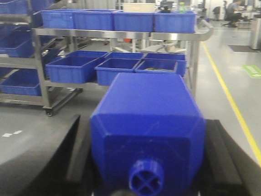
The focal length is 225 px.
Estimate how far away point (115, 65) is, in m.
2.317
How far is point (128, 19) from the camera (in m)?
1.922
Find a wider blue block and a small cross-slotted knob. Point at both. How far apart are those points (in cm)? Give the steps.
Wider blue block: at (148, 116), depth ≈ 8.1 cm
Small cross-slotted knob: at (146, 182), depth ≈ 7.6 cm
Gap across the image ≈ 2.1 cm
Depth gap = 8.1 - 7.6 = 0.5 cm
Distance = √(gap across the image² + depth gap²) = √(2.1² + 0.5²) = 2.2 cm
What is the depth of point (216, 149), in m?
0.082
